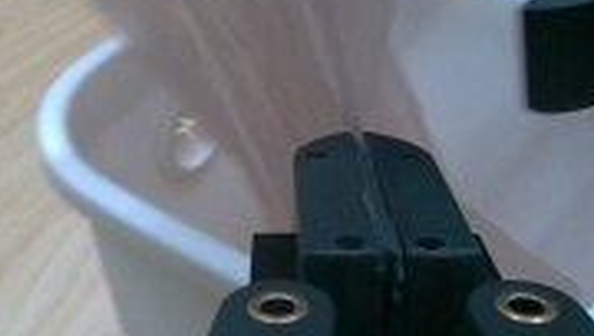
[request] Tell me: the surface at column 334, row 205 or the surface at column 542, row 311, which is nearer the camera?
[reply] surface at column 542, row 311
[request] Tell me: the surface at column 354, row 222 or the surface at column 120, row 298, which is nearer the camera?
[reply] surface at column 354, row 222
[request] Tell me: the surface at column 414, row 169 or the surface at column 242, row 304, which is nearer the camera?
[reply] surface at column 242, row 304
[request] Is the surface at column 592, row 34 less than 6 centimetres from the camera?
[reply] No.
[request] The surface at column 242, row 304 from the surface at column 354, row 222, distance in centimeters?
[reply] 2.2
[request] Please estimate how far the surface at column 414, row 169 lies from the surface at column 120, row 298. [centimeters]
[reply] 8.8
